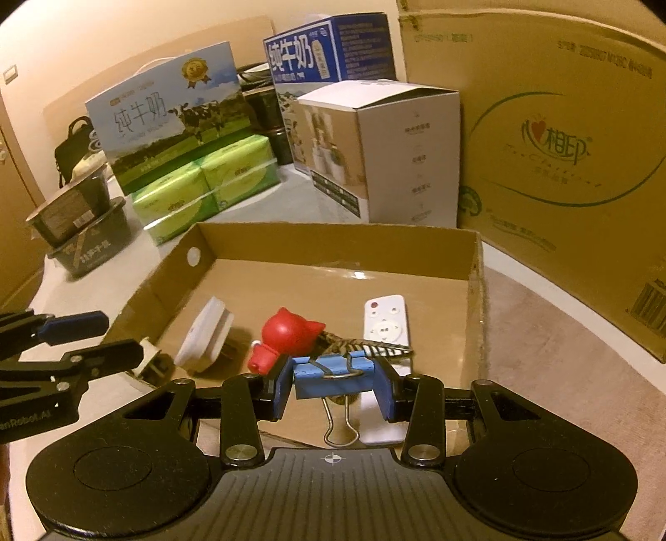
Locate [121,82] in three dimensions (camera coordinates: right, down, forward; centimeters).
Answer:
(-34.0, -33.1, 33.0)

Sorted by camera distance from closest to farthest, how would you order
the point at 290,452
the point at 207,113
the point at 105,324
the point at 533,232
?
1. the point at 290,452
2. the point at 105,324
3. the point at 533,232
4. the point at 207,113

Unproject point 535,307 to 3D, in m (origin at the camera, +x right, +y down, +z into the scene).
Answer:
(0.203, 0.019, 0.263)

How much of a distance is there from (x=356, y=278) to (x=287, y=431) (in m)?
0.17

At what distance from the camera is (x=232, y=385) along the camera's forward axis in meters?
0.09

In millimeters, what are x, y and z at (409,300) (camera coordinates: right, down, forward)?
(76, 12, 299)

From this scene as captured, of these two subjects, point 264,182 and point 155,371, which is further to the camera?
point 264,182

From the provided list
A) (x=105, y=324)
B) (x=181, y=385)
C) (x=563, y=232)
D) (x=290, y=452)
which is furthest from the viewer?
(x=563, y=232)

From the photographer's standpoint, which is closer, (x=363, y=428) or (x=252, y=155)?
(x=363, y=428)

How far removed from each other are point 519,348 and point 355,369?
0.19m

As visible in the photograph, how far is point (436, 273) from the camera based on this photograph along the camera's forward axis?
30.7cm

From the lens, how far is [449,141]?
0.28 meters

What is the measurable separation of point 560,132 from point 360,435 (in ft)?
0.96

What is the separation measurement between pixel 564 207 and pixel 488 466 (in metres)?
0.28

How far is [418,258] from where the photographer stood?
302 millimetres

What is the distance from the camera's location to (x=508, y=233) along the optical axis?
304mm

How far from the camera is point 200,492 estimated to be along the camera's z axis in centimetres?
4.3

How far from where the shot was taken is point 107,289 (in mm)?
417

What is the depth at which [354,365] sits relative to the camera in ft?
0.42

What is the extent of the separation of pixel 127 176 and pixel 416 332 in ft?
1.69

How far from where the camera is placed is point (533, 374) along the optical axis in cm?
21.7

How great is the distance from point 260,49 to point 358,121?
165.9 centimetres

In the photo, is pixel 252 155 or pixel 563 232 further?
pixel 252 155
